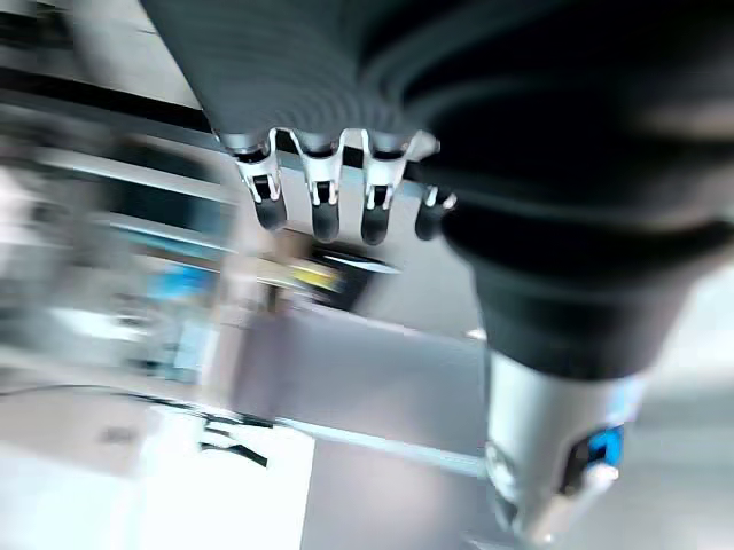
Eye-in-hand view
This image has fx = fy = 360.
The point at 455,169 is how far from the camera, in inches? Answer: Approximately 2.4 inches.
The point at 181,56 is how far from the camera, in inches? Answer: Approximately 2.9 inches.
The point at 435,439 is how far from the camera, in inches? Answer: Approximately 68.8 inches.
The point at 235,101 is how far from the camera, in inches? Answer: Approximately 3.4 inches.
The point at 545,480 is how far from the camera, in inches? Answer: Approximately 4.1 inches.
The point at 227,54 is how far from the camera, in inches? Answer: Approximately 2.6 inches.
